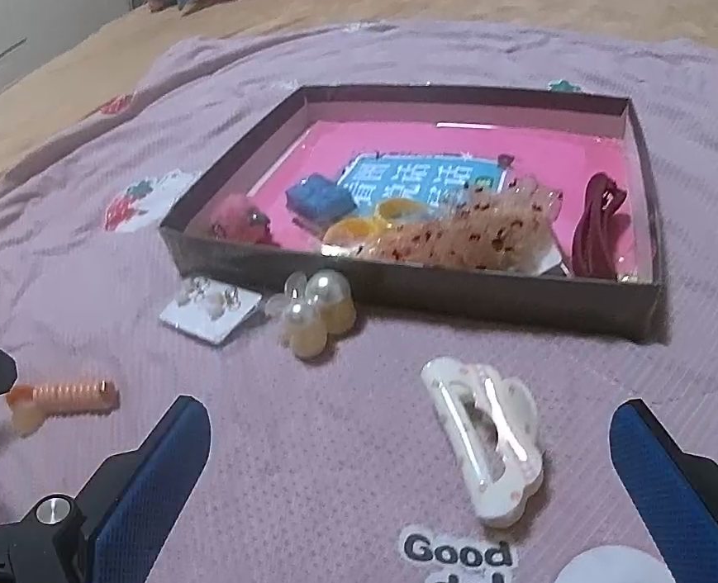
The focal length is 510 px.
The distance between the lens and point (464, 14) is 0.71 m.
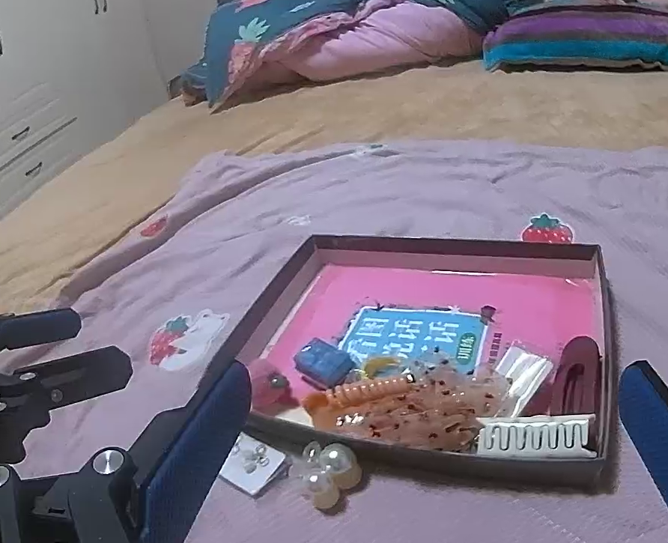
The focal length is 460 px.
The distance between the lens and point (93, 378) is 0.17 m.
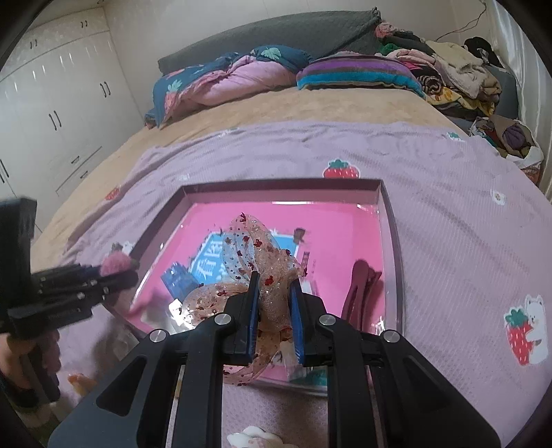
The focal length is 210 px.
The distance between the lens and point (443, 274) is 0.16 m.
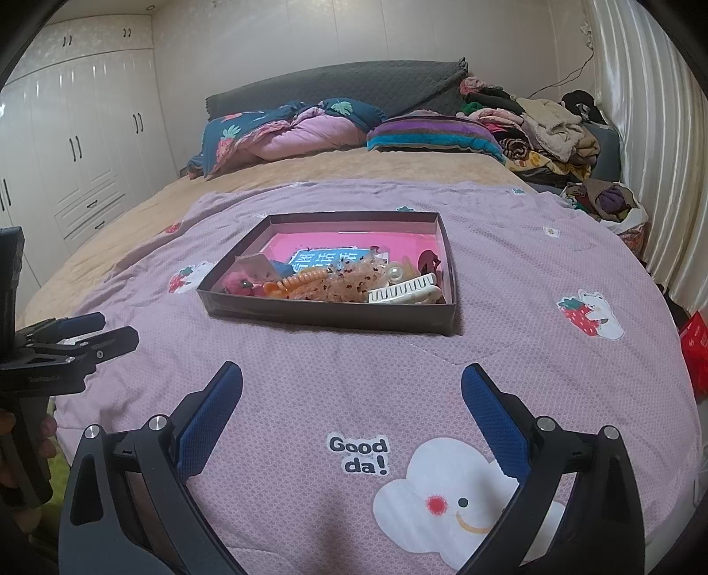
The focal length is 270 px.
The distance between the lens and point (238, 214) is 0.58 m.
